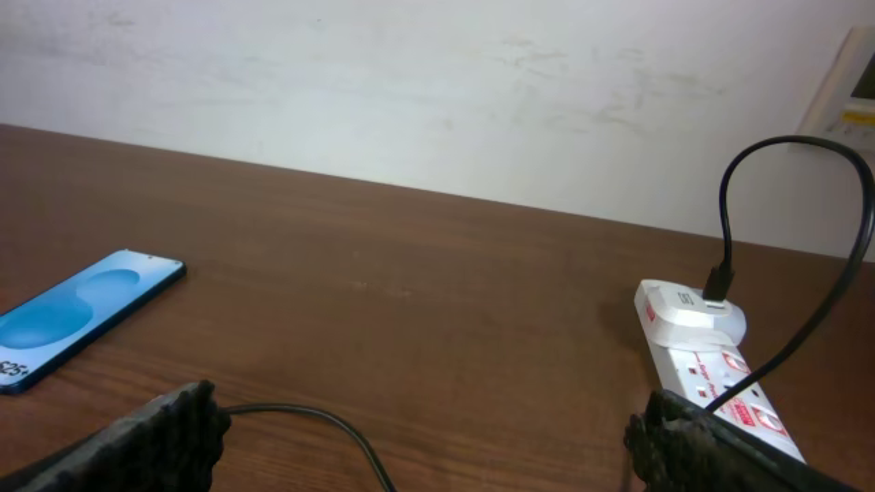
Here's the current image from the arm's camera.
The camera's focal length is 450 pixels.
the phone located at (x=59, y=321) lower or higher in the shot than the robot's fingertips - higher
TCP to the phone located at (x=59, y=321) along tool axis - 199 mm
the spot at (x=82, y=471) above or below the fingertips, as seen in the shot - below
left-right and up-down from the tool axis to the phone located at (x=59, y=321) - left: 280 mm; down: 117 mm
